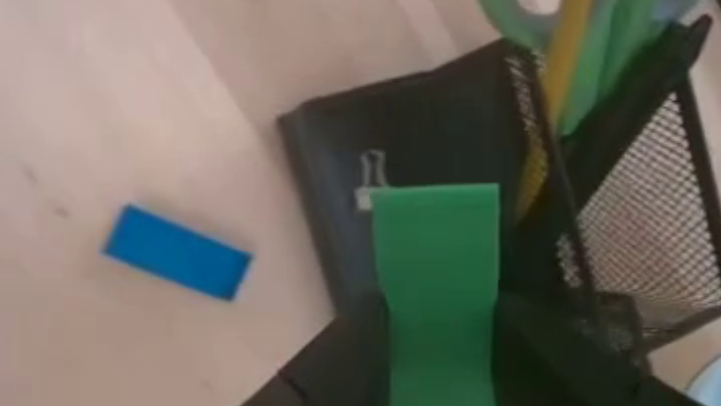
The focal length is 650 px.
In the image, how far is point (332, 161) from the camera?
0.241 m

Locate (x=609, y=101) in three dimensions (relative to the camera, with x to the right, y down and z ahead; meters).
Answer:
(0.074, -0.030, 0.190)

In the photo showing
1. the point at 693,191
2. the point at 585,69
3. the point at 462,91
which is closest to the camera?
the point at 585,69

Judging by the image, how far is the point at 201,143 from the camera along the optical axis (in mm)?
244

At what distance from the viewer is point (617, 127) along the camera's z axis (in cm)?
19.2

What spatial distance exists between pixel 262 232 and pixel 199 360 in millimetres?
53

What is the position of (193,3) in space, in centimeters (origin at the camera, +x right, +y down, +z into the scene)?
(-6.1, -7.4, 24.3)

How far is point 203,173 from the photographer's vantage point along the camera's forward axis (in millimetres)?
244

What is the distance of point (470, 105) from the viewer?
0.840 feet

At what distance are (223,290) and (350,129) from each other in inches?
3.00

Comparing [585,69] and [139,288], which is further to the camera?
[139,288]

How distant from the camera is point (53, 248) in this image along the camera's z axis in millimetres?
228

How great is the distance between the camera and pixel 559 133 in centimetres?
18.9

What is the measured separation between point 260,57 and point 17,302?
0.402ft

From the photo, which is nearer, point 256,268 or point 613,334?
point 613,334

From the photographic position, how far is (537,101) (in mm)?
176

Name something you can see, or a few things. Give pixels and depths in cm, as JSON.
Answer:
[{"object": "organizer", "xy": [625, 234], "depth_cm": 20.5}]

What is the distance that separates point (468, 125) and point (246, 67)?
0.089 metres
